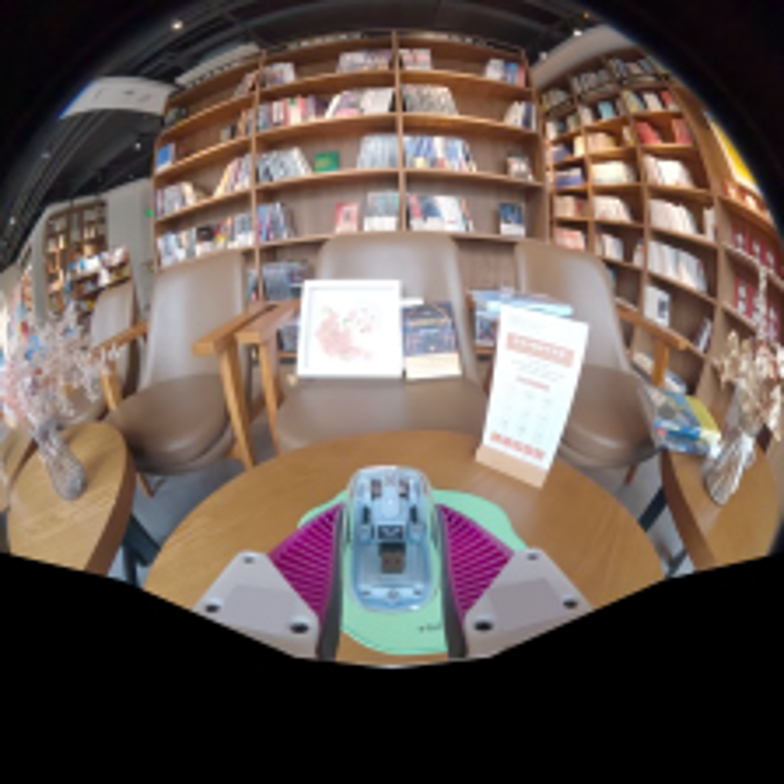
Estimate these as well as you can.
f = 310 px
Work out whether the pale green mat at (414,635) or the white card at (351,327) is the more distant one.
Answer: The white card.
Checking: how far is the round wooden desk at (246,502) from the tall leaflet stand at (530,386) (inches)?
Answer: That's roughly 15 in.
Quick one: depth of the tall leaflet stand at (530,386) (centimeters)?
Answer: It's about 34 cm away.
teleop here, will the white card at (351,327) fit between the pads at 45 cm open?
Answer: yes
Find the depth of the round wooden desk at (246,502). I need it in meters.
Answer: The round wooden desk at (246,502) sits about 0.35 m away.
